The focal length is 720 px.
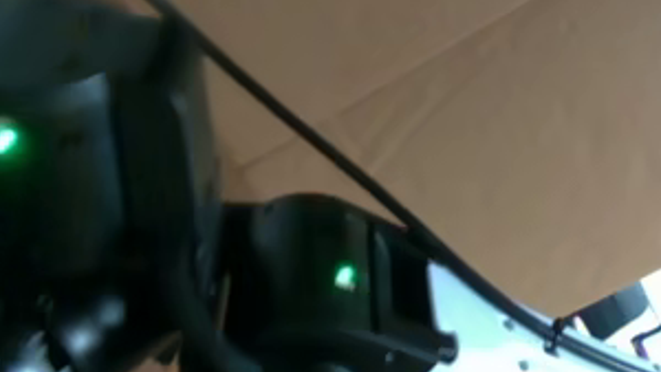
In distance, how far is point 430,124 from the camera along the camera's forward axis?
3.124 feet

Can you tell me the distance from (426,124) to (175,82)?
0.769 meters

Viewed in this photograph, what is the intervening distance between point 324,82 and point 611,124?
0.375 m

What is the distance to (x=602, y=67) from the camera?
0.875 m

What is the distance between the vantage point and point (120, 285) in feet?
0.784

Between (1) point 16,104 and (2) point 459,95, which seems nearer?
(1) point 16,104

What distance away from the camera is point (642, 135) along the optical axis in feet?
2.916

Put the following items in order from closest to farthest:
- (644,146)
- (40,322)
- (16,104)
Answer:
(16,104), (40,322), (644,146)

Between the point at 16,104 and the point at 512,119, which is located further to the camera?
the point at 512,119

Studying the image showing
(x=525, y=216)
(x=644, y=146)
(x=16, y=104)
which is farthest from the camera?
(x=525, y=216)

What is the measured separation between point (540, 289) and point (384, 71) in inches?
14.66

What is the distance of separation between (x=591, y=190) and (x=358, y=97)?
334 millimetres

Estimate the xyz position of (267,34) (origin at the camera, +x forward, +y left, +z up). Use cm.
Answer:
(96.4, 7.2, 18.9)

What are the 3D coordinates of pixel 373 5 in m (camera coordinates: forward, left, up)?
(0.921, -0.058, 0.221)

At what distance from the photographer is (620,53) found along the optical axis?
865 millimetres

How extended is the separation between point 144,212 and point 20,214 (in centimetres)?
3.0

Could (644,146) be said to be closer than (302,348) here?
No

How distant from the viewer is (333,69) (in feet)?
3.145

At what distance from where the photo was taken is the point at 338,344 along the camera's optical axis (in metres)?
0.236

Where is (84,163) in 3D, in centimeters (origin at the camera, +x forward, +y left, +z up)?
(20.4, 6.2, 0.5)

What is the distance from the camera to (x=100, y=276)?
9.09 inches

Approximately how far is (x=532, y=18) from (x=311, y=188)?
0.375m

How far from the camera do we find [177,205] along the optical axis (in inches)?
8.53
